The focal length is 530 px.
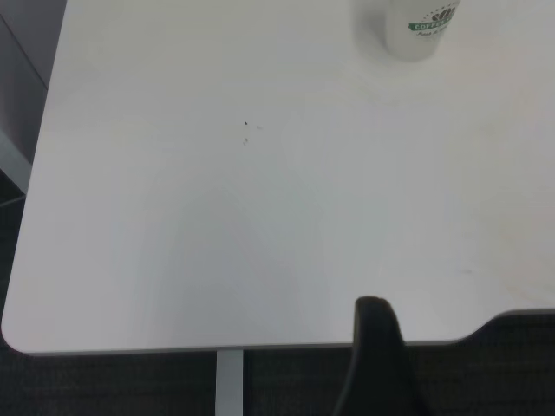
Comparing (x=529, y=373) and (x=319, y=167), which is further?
(x=529, y=373)

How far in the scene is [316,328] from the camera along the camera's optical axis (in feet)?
1.536

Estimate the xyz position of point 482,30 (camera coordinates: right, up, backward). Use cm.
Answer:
(23.1, 21.3, -62.2)

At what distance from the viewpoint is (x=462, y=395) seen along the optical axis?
118.2 cm

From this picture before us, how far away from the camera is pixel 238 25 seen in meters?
0.635

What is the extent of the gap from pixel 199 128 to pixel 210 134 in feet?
0.049

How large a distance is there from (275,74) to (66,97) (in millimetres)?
233

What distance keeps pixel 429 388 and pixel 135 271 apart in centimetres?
89.7

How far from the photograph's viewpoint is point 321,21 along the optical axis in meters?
0.635

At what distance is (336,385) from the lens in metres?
1.194

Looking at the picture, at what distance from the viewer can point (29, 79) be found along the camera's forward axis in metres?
0.652

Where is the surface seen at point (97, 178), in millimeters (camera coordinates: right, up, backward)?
(-190, 37, -545)

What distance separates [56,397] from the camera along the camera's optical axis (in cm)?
120.4

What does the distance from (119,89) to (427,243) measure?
372 millimetres

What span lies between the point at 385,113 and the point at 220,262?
9.42 inches

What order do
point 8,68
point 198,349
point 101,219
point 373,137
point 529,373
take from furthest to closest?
1. point 529,373
2. point 8,68
3. point 373,137
4. point 101,219
5. point 198,349

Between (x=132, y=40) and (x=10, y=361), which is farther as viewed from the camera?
(x=10, y=361)

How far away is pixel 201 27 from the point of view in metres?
0.635

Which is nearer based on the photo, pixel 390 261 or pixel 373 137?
pixel 390 261

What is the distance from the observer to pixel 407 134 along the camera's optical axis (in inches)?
22.01

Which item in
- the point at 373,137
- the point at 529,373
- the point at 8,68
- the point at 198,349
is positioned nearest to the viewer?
the point at 198,349

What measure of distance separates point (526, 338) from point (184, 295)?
39.79 inches

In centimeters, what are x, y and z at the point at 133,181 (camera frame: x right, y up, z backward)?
(-15.2, 3.3, -54.2)
